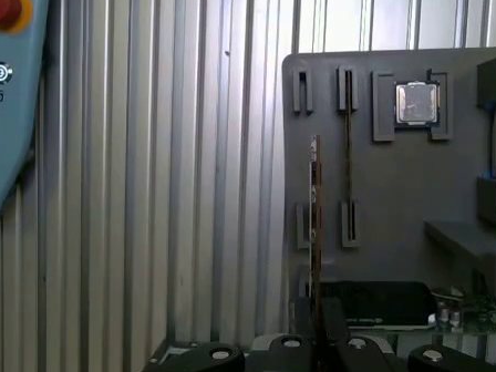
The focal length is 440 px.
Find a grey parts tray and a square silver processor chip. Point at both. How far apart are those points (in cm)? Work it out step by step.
Grey parts tray: pixel (415, 175), depth ~ 36.2 cm
Square silver processor chip: pixel (417, 103), depth ~ 34.7 cm
Offset in the image plane ~ 5.7 cm
Depth offset = 36.2 - 34.7 = 1.5 cm
Distance = sqrt(offset in the image plane**2 + depth offset**2) = sqrt(5.7**2 + 1.5**2) = 5.9 cm
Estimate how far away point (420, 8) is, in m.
0.36
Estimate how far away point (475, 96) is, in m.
0.35
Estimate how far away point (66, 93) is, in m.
0.38
